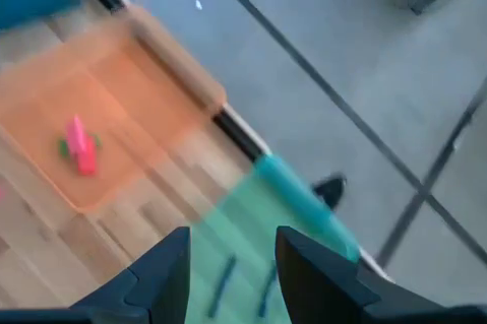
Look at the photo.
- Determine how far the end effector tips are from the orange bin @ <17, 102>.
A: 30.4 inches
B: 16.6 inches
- B
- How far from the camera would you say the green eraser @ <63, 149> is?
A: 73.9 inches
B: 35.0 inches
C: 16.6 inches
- C
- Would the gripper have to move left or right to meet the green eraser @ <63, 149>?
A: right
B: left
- B
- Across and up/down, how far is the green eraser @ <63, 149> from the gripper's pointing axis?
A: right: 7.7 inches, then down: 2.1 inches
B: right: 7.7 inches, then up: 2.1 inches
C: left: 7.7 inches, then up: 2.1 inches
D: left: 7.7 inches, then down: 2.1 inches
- D
